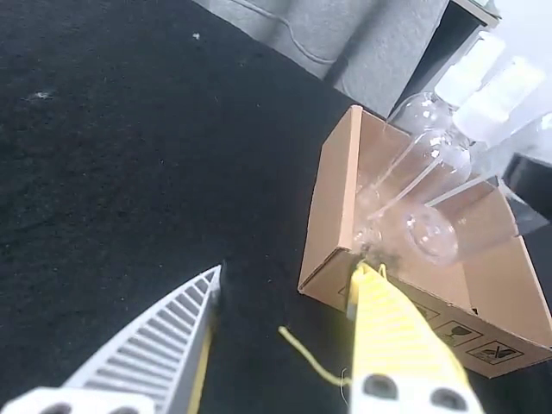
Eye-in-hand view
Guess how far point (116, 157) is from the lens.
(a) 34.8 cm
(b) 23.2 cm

(b)

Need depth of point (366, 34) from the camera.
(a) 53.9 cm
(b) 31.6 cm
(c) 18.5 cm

(a)

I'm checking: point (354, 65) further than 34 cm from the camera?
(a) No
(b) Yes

(b)

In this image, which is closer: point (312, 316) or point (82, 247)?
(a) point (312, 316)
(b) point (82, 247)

(b)

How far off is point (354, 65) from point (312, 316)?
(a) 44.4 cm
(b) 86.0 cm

(a)

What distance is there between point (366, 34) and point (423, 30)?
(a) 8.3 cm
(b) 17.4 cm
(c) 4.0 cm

(a)

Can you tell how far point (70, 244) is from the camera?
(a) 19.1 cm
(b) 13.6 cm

(a)

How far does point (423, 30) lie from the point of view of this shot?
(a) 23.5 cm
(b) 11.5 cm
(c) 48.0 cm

(c)

